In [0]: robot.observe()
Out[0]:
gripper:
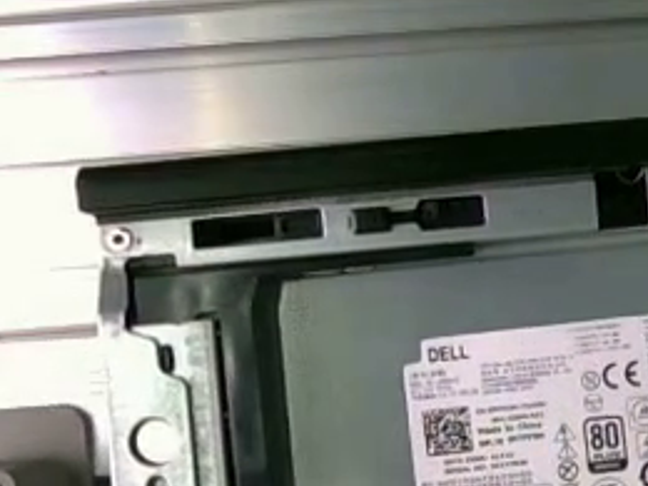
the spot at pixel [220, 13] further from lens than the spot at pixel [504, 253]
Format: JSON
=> {"value": true}
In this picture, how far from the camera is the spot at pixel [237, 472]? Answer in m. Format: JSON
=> {"value_m": 0.204}
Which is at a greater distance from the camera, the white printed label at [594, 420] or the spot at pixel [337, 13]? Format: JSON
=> {"value": "spot at pixel [337, 13]"}
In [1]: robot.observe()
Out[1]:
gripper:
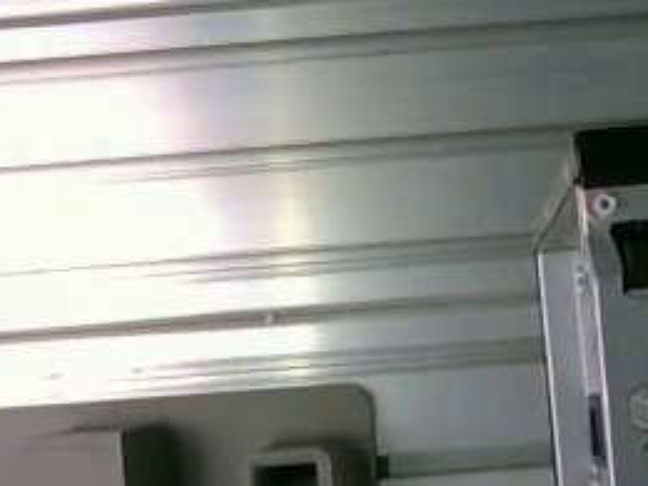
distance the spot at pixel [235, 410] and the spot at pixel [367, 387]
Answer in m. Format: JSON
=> {"value_m": 0.050}
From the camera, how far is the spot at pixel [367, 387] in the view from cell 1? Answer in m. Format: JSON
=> {"value_m": 0.370}
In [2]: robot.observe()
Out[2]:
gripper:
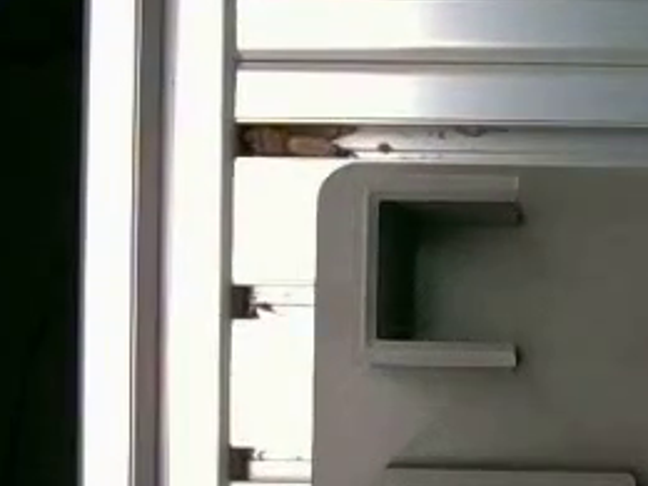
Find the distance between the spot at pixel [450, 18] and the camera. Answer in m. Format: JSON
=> {"value_m": 0.248}
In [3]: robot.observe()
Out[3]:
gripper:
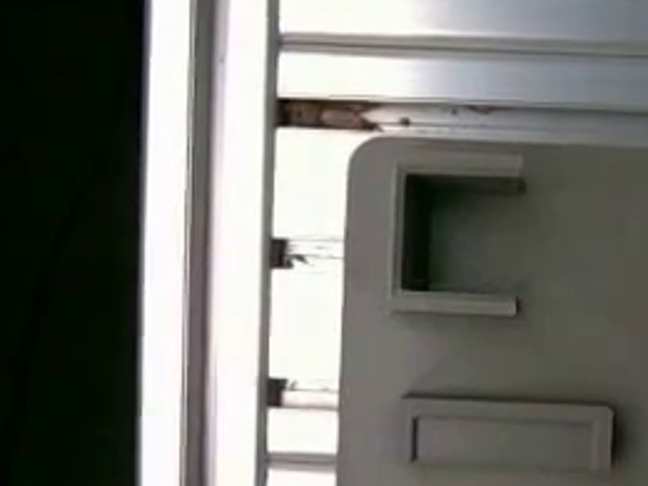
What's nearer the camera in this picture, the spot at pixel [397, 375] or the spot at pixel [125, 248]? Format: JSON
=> {"value": "spot at pixel [397, 375]"}
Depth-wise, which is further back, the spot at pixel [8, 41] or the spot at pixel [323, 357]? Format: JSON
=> {"value": "spot at pixel [8, 41]"}
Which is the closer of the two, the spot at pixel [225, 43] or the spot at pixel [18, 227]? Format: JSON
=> {"value": "spot at pixel [225, 43]"}
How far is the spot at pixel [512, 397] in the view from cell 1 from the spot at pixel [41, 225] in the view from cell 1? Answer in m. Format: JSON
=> {"value_m": 0.190}
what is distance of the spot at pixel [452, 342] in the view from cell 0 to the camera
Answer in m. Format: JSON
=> {"value_m": 0.212}
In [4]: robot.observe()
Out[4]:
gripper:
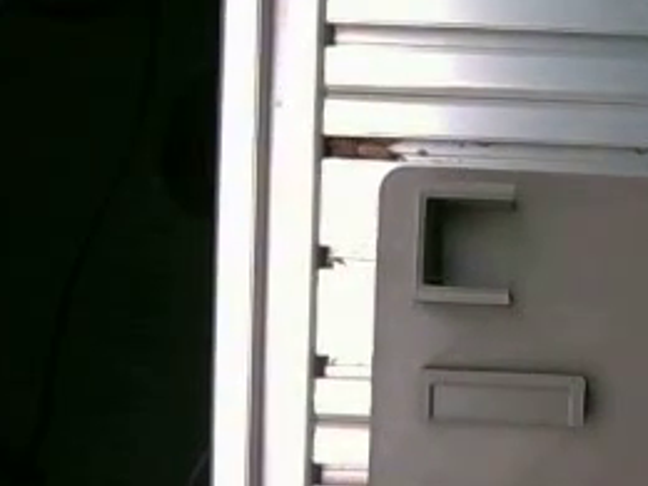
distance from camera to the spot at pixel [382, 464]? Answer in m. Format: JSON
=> {"value_m": 0.351}
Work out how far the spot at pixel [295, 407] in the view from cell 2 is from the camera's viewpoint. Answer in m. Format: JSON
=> {"value_m": 0.245}
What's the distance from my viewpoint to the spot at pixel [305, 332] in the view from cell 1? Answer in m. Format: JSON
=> {"value_m": 0.376}
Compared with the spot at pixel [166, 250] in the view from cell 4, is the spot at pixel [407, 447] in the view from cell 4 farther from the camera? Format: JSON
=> {"value": false}
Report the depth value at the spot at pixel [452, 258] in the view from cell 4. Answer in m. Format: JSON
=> {"value_m": 0.351}
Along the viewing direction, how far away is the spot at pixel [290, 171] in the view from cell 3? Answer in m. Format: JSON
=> {"value_m": 0.291}
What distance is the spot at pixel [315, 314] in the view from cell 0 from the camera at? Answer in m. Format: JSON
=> {"value_m": 0.216}
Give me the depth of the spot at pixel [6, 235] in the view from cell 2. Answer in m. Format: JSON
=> {"value_m": 1.161}
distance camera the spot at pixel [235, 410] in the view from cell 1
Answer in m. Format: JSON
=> {"value_m": 0.372}
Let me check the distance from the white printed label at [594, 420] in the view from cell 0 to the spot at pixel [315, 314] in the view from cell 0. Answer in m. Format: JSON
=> {"value_m": 0.065}
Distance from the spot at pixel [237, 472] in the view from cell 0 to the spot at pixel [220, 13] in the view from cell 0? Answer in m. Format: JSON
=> {"value_m": 0.230}
